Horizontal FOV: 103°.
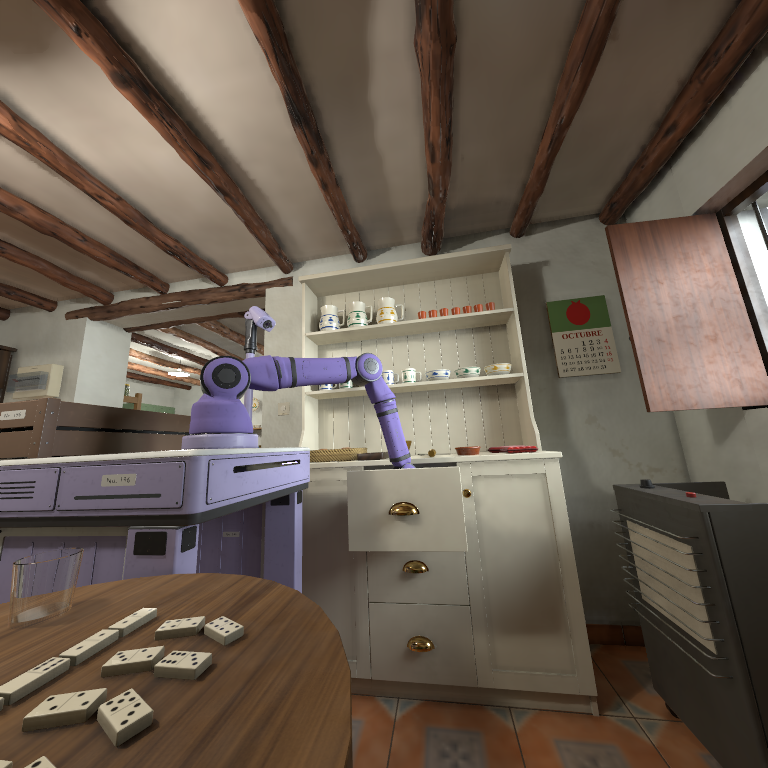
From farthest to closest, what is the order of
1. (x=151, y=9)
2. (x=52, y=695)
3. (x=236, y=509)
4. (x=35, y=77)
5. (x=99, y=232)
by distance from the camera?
(x=99, y=232) → (x=35, y=77) → (x=151, y=9) → (x=236, y=509) → (x=52, y=695)

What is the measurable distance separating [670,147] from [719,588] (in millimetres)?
1657

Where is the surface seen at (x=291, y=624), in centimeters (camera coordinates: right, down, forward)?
(-11.7, 30.4, 38.3)

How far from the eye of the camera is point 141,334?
144.30 inches

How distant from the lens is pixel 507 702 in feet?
3.581

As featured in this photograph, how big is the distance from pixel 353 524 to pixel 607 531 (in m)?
1.287

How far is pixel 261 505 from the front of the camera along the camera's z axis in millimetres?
1131

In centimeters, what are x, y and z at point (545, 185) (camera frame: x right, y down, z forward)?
(78.7, -96.7, 147.8)

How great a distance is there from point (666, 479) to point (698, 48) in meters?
1.692

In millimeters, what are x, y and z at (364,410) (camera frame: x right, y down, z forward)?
(-115, 156, 1786)

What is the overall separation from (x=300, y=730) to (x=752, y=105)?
78.37 inches

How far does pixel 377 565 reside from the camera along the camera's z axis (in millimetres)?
1227

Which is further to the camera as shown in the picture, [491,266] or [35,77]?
[491,266]

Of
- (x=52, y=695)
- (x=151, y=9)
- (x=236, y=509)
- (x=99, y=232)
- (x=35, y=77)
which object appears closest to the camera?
(x=52, y=695)

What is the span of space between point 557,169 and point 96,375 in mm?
3360

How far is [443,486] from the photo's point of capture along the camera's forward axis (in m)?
1.006

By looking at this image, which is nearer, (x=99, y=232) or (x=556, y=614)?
(x=556, y=614)

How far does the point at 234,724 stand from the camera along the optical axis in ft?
0.805

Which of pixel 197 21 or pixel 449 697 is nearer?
pixel 197 21

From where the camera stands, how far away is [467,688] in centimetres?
112.1

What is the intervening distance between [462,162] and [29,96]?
1653 mm

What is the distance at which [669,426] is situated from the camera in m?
1.508

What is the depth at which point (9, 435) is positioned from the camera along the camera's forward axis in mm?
761
